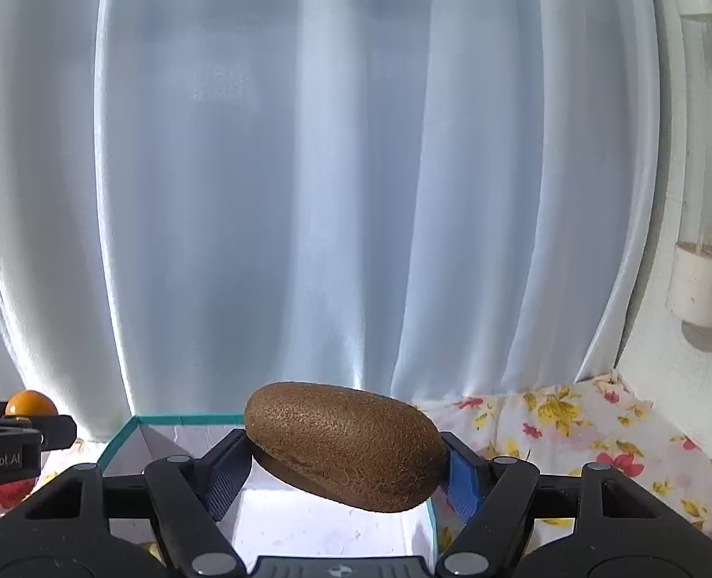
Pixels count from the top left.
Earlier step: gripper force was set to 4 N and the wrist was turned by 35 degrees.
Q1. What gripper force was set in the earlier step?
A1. 4 N

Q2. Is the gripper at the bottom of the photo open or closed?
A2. Partly open, gripping an object

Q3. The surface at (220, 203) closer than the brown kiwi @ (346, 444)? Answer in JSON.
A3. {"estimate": false}

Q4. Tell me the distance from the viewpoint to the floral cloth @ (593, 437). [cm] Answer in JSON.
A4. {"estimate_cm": 48.5}

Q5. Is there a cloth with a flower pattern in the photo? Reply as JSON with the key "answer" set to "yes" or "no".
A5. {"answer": "yes"}

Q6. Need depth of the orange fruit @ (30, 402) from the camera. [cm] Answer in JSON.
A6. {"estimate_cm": 16.3}

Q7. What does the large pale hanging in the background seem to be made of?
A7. Fabric

